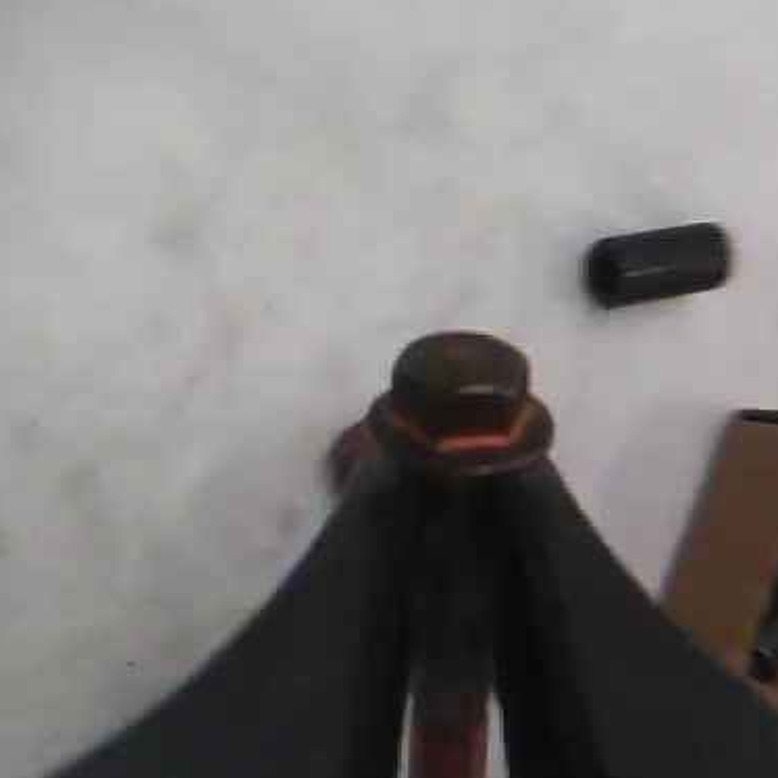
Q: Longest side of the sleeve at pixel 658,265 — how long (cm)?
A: approx. 3.7 centimetres
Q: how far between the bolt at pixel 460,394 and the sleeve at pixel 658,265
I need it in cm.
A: approx. 15.0 centimetres
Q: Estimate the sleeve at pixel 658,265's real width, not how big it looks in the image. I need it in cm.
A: approx. 1.7 centimetres
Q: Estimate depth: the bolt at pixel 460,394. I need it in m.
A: approx. 0.100 metres
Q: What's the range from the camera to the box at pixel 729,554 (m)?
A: approx. 0.247 metres
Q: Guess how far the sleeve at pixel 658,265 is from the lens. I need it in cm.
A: approx. 24.2 centimetres
